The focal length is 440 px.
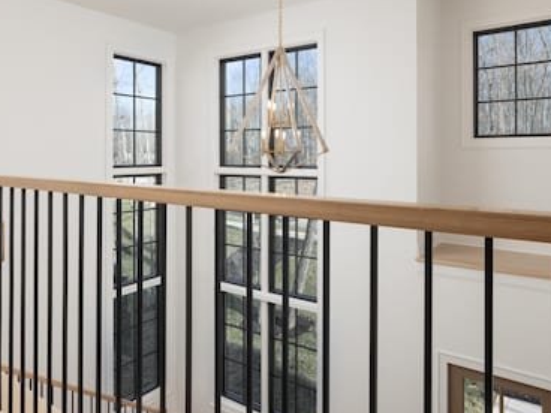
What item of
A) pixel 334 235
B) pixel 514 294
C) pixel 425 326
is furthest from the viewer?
pixel 334 235

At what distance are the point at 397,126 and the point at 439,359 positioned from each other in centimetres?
187

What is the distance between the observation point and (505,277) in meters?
3.12

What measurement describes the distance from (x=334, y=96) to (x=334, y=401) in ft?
9.04

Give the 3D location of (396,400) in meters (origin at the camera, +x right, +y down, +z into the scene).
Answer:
(1.00, 1.56, 3.64)

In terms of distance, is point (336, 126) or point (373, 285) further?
point (336, 126)

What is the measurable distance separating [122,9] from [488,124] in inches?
143

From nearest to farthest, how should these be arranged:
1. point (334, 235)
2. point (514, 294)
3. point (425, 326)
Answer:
point (425, 326)
point (514, 294)
point (334, 235)

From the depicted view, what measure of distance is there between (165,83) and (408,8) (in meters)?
2.97

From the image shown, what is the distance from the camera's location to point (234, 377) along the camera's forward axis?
199 inches

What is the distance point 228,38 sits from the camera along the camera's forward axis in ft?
15.4

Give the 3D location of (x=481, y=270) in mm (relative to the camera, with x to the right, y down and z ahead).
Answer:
(1506, 459, 3119)

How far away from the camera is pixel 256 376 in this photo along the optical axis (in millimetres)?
4776

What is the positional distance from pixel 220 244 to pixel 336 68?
3125 millimetres

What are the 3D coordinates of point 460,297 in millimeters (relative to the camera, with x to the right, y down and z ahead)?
(1428, 689, 3322)

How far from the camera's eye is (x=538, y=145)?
132 inches

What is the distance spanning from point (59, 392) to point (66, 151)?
2199 mm

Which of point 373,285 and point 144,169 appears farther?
point 144,169

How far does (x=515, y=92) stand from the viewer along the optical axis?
137 inches

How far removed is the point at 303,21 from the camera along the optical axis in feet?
13.3

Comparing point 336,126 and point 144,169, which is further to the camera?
point 144,169

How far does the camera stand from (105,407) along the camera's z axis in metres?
4.76

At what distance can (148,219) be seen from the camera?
5.13 m
